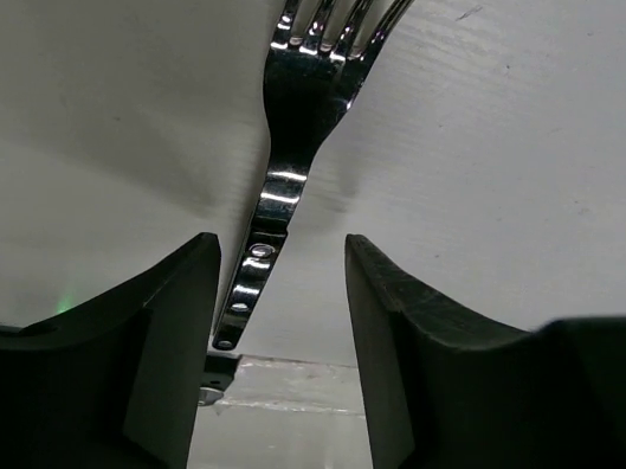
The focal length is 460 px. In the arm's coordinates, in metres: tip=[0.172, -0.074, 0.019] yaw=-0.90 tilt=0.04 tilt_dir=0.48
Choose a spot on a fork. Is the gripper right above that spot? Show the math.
Fork: pixel (315, 75)
Where the gripper would land: (278, 232)
Error right in the image ≈ 0.010 m
Error up in the image ≈ 0.060 m
Image right, in the arm's axes = (cos(yaw), sin(yaw)) = (cos(-0.90), sin(-0.90)) = (0.622, -0.783)
Image up, in the arm's axes = (-sin(yaw), cos(yaw)) = (0.783, 0.622)
Move = error right * image right + error up * image up = 0.010 * (0.622, -0.783) + 0.060 * (0.783, 0.622) = (0.053, 0.029) m
New position = tip + move = (0.172, -0.074) + (0.053, 0.029) = (0.225, -0.045) m
Length of the move = sqrt(0.053^2 + 0.029^2) = 0.060 m
Lined up (within 0.02 m)? 0.060 >= 0.02, so no
